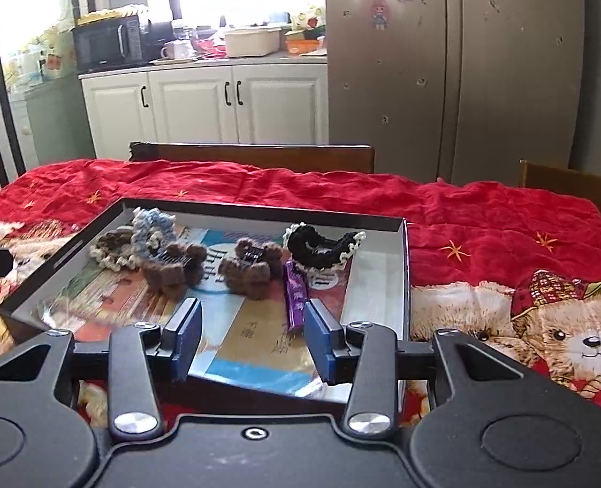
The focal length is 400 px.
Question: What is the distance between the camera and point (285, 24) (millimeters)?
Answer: Approximately 1701 mm

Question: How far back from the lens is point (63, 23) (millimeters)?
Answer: Approximately 1672 mm

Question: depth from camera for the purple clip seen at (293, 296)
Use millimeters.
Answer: Approximately 317 mm

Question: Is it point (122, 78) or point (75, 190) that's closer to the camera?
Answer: Point (75, 190)

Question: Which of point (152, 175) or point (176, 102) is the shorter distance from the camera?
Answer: Point (152, 175)

